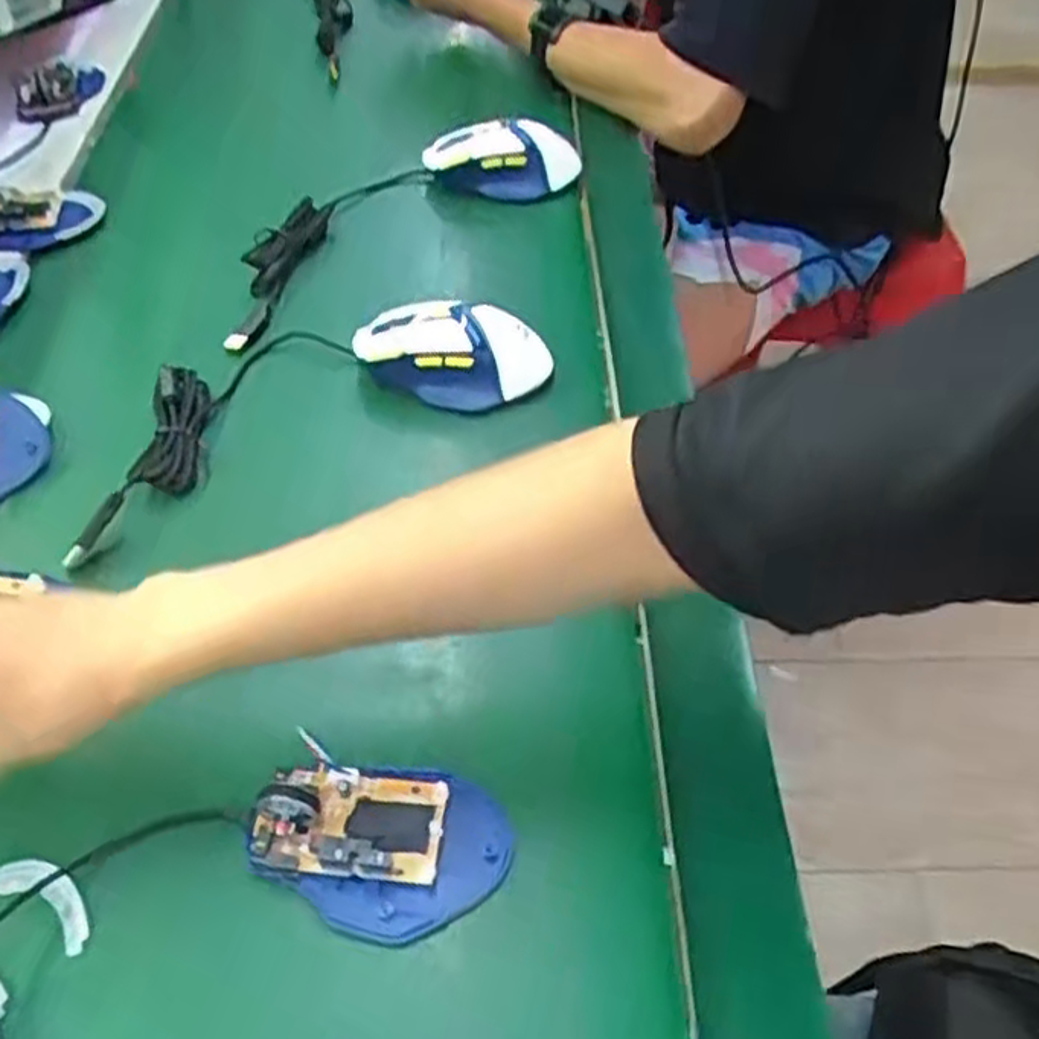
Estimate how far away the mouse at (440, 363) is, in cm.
62.6
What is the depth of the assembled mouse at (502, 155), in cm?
80.0
